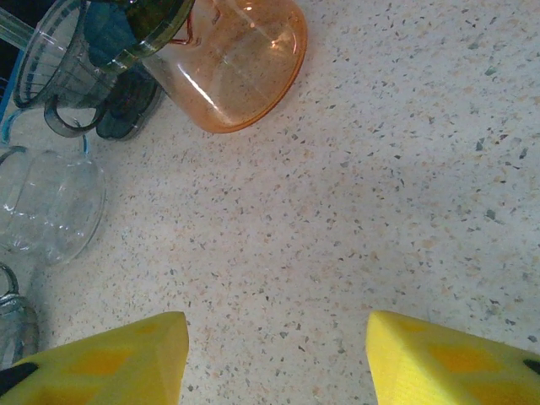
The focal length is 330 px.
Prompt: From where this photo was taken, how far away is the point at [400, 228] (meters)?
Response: Looks like 0.153 meters.

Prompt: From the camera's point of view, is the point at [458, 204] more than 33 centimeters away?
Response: nope

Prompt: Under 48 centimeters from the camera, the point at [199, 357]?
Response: yep

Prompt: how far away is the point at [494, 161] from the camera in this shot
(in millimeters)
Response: About 139 millimeters from the camera.

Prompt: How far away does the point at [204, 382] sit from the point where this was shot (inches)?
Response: 7.4 inches.

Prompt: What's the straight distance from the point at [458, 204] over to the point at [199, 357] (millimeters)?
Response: It comes to 162 millimeters.

